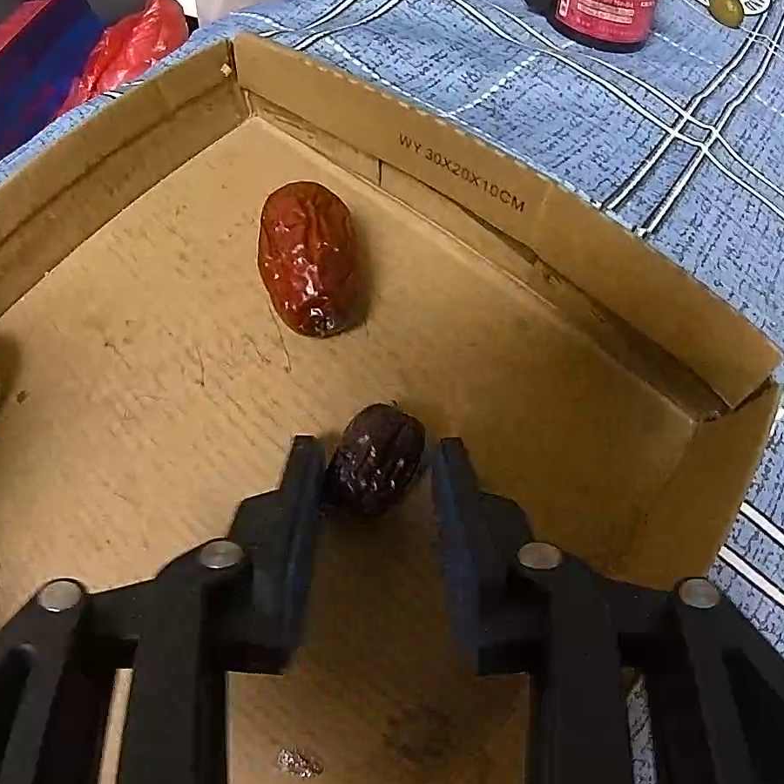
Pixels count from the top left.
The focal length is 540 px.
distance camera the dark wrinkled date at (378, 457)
11.3 cm from the camera.
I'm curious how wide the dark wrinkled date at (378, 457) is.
I'd estimate 1.8 cm.
